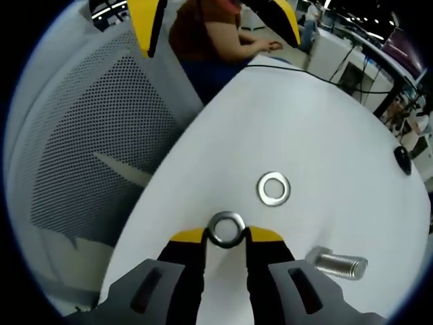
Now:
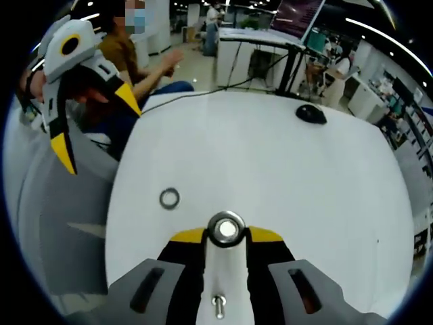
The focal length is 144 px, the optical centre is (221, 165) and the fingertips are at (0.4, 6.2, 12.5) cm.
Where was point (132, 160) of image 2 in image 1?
[222, 110]
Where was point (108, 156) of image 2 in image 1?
[194, 91]
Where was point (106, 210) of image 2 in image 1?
[162, 157]
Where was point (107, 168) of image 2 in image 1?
[187, 106]
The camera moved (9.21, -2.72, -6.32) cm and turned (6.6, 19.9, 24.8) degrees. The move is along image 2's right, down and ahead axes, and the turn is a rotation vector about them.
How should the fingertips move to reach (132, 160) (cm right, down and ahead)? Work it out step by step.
Same point in image 1: (222, 110)
Lens distortion: too large to triangulate
Depth by eye ≈ 24.7 cm
Right of the camera ≈ -17.5 cm
Down from the camera ≈ -1.1 cm
From the fingertips = (right, down, depth) - fingertips = (-17.5, -1.1, 24.7) - (0.4, 6.2, 12.5) = (-17.9, -7.3, 12.2) cm
Between the fingers? no
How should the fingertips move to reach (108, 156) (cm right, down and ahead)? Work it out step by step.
Same point in image 1: (194, 91)
Lens distortion: too large to triangulate
Depth by eye ≈ 22.4 cm
Right of the camera ≈ -22.6 cm
Down from the camera ≈ -1.9 cm
From the fingertips = (right, down, depth) - fingertips = (-22.6, -1.9, 22.4) - (0.4, 6.2, 12.5) = (-23.0, -8.1, 9.9) cm
Between the fingers? no
